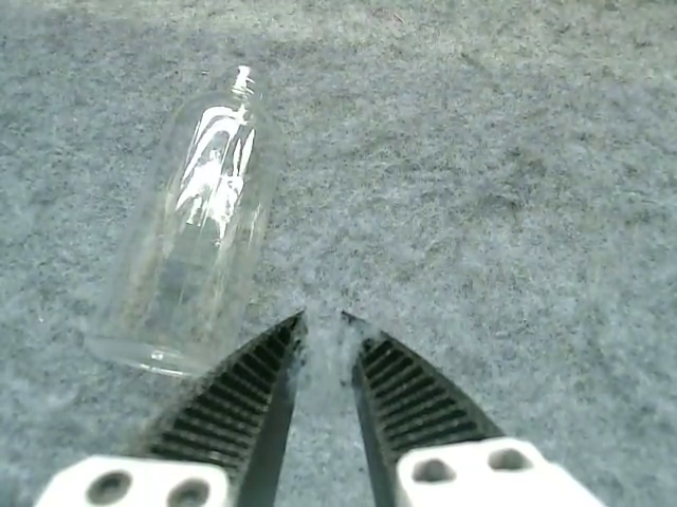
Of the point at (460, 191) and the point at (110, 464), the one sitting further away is the point at (460, 191).
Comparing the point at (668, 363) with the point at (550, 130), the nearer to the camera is the point at (668, 363).
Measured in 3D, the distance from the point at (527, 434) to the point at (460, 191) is 93 millimeters.
